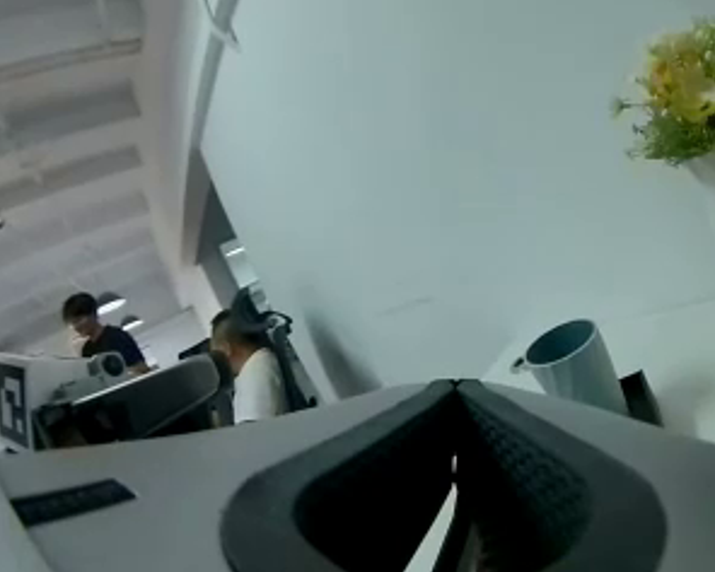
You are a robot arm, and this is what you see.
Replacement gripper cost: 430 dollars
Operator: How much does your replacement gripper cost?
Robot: It costs 430 dollars.
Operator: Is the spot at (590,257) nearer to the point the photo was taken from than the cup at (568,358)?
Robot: nope
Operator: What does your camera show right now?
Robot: It shows a tilted indoor view with my gripper in front, a mug and yellow flowers on the right, and two people in the background on the left.
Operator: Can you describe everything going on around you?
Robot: My dark gripper fingers are at the bottom of a tilted view, with a pale wall behind them. On the right there is a mug on a white surface and a bunch of yellow flowers with green leaves above it. On the left, two people are in what looks like an office, under a white ceiling with beams and hanging lamps.
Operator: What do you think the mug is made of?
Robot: It looks like it's made of ceramic.
